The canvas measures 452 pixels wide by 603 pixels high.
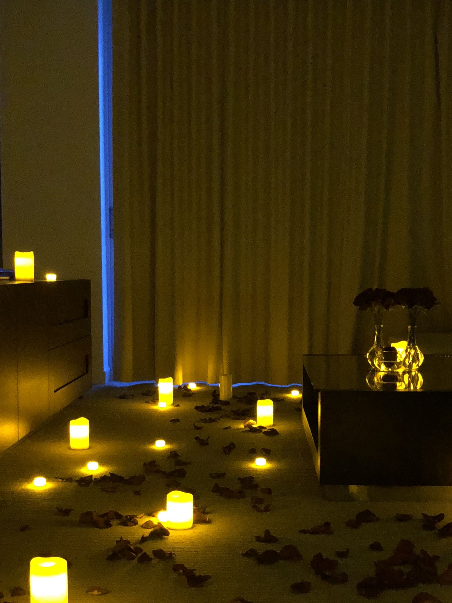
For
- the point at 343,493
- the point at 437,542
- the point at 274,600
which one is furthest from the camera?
the point at 343,493

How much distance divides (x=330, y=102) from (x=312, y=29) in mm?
439

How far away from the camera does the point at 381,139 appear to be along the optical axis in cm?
551

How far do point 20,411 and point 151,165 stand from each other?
2.56 m

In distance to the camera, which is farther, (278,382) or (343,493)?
(278,382)

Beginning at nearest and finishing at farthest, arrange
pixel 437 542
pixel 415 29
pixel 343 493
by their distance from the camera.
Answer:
pixel 437 542, pixel 343 493, pixel 415 29

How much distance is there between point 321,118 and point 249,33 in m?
0.67

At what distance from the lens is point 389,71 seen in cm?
549

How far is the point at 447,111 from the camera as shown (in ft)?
18.0

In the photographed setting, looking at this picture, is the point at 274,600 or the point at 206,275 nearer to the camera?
the point at 274,600

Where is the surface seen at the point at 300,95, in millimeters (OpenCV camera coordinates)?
(462, -1265, 5524)

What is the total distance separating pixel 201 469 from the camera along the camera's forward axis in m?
3.24

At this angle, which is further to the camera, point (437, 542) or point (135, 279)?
point (135, 279)

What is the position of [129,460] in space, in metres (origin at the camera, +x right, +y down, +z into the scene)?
(-0.38, 0.63, 3.42)

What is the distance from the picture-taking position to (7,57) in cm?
555

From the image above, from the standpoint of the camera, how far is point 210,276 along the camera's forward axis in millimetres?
5574

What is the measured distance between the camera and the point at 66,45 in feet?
18.2

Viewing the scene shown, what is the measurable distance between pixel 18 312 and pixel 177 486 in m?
0.98

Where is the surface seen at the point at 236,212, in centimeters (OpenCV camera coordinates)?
(7, -55, 555)

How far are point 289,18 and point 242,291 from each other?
167 cm

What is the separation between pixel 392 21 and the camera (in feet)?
18.0

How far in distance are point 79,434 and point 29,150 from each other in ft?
8.34

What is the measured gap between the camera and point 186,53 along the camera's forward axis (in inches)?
217
